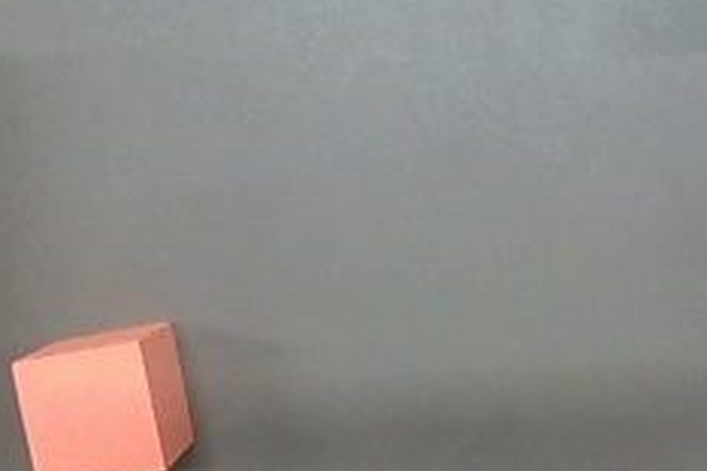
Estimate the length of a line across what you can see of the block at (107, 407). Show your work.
True size ≈ 7.6 cm
Endpoints: (25, 424), (185, 392)
Size in pixels = sqrt((185 - 25)^2 + (424 - 392)^2) = 163 px
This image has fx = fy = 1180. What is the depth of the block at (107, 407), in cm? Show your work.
Depth = focal length * true size / size in pixels = 1180 * 7.6 / 163 = 55.0 cm
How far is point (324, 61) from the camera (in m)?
0.569
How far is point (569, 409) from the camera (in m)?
0.593
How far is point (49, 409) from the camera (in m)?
0.527
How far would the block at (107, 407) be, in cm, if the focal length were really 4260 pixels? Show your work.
Depth = focal length * true size / size in pixels = 4260 * 7.6 / 163 = 198.6 cm
